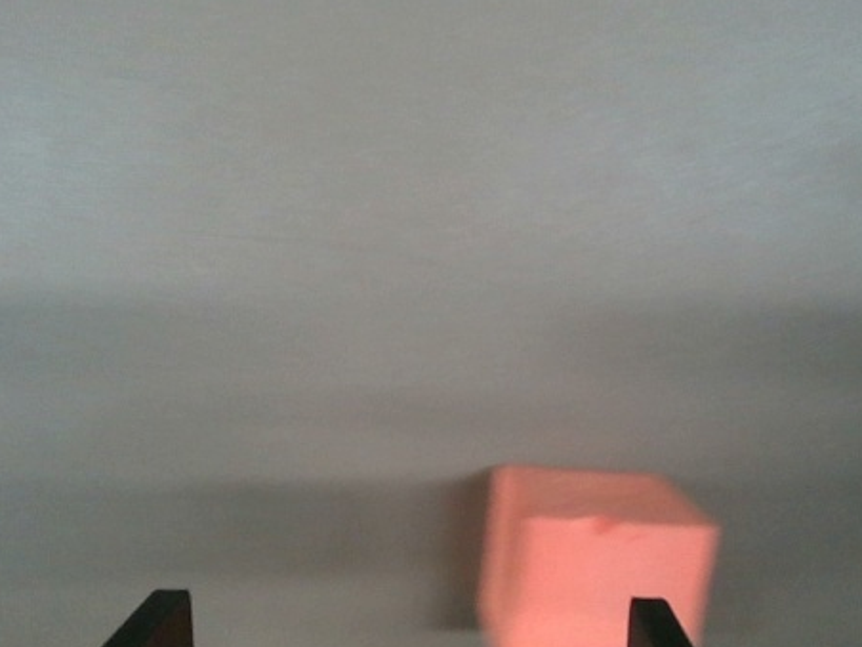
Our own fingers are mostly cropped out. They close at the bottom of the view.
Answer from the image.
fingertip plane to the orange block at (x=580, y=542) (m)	0.062
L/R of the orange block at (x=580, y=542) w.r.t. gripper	right
